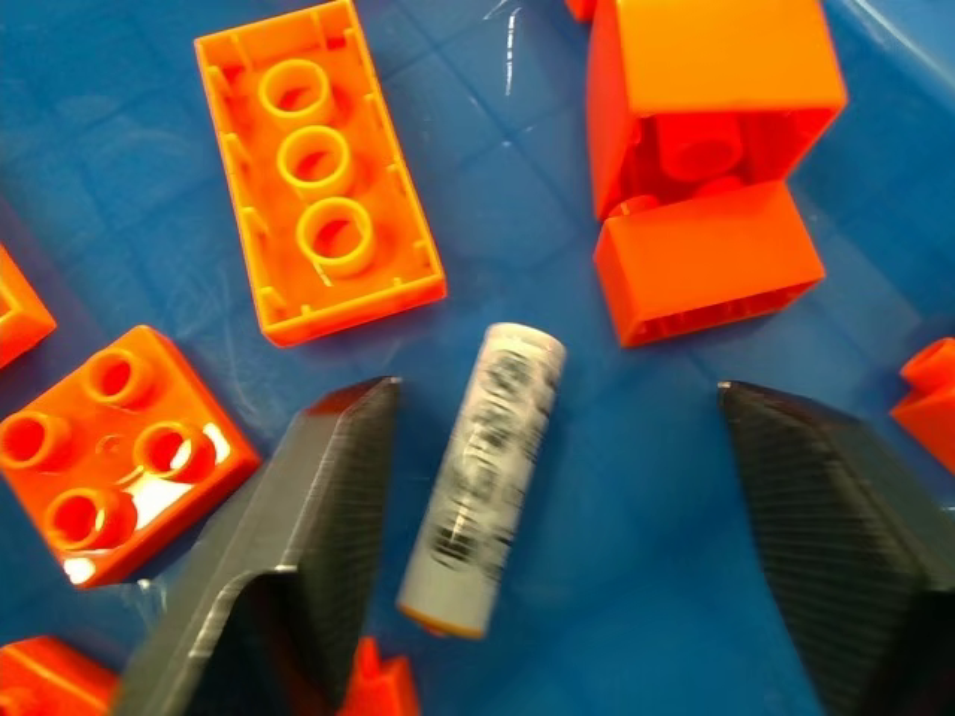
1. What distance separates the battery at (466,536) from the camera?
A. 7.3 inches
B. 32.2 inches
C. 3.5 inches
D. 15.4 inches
C. 3.5 inches
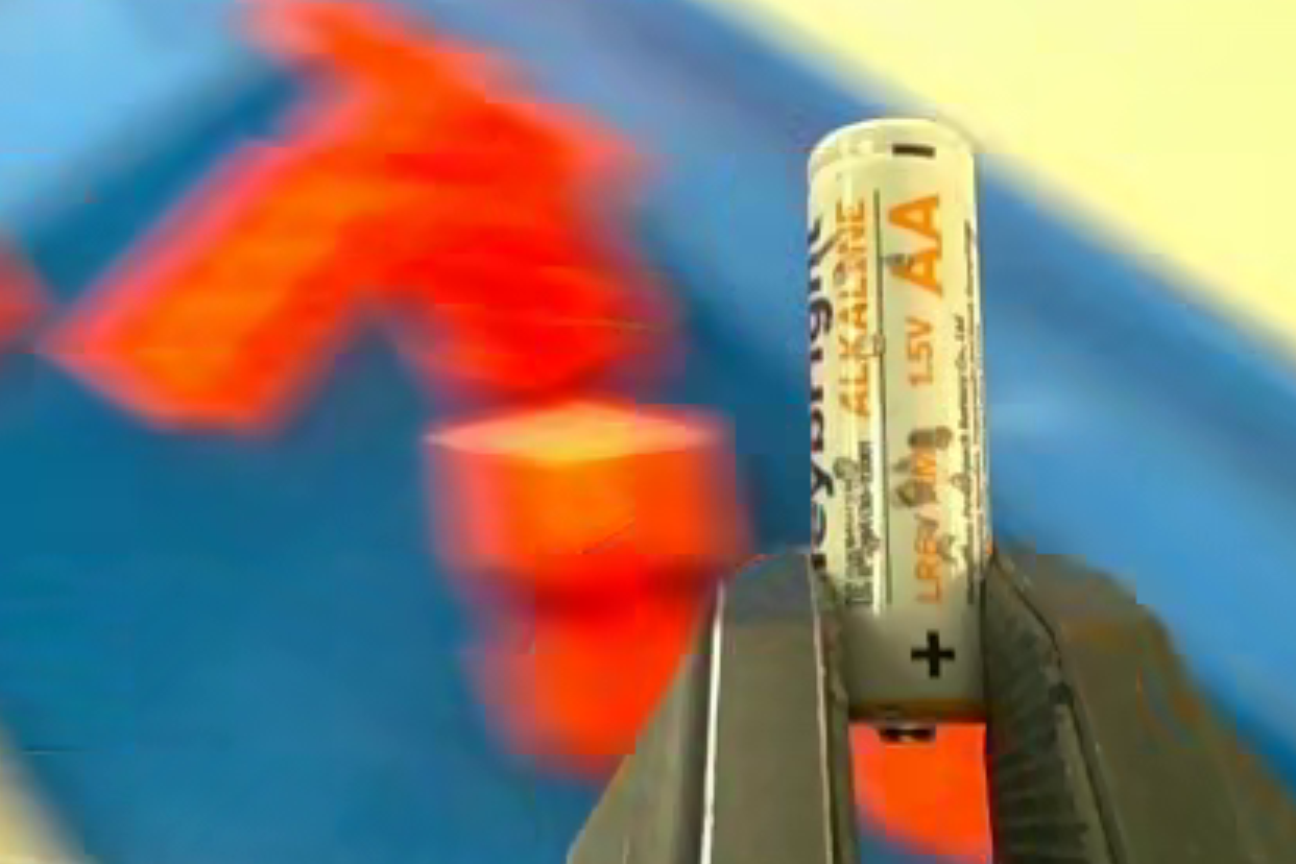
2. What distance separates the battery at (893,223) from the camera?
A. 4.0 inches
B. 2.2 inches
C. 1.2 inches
A. 4.0 inches
